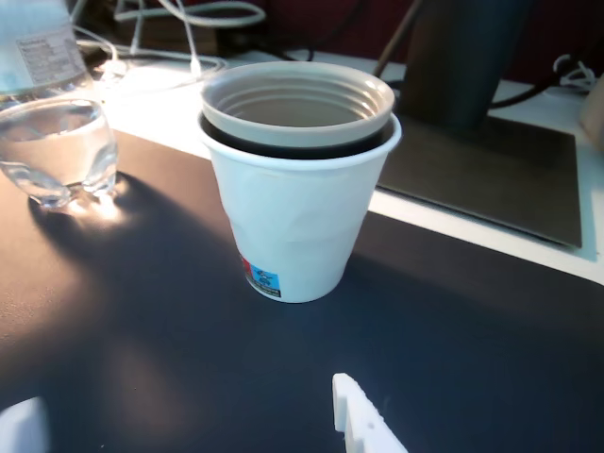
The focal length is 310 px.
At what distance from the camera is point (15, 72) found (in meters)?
0.15

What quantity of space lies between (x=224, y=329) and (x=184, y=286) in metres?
0.03

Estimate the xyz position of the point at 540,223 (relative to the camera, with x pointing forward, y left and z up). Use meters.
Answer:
(0.177, -0.134, 0.006)

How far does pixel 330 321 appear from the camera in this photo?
0.434 ft

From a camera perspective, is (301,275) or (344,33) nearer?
(301,275)

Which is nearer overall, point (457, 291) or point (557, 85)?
point (457, 291)

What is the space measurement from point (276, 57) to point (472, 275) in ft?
1.67

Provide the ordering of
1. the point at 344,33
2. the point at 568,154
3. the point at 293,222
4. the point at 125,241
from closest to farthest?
the point at 293,222 < the point at 125,241 < the point at 568,154 < the point at 344,33

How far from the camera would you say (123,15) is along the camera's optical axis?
50.0cm

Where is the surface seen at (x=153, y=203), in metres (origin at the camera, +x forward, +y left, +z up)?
(0.196, 0.095, 0.019)

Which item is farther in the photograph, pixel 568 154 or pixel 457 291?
pixel 568 154

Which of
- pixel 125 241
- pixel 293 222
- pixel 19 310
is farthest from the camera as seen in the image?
pixel 125 241

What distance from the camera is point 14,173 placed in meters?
0.17

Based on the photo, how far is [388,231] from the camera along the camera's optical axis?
0.579 ft

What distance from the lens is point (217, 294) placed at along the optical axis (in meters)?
0.14

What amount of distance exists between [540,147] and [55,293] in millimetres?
337

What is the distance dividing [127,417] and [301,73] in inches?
5.43

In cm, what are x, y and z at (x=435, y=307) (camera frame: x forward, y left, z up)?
(13.7, -5.7, -3.2)

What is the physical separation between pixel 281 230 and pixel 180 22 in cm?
51.6

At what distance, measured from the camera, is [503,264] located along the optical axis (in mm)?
155

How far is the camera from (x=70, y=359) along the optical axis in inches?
4.65

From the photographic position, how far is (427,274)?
0.15m

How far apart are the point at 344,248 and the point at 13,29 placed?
194 millimetres
